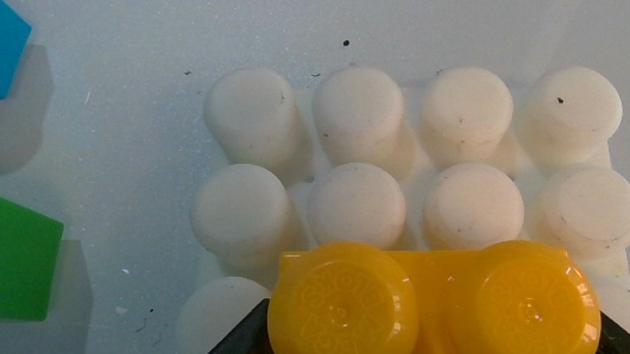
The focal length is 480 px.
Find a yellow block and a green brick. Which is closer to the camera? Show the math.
Yellow block: pixel (495, 323), depth ≈ 7.9 cm
Green brick: pixel (30, 236), depth ≈ 13.1 cm
Depths: 7.9 < 13.1
Answer: yellow block
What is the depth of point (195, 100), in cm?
15.7
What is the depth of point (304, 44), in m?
0.162
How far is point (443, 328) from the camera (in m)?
0.088
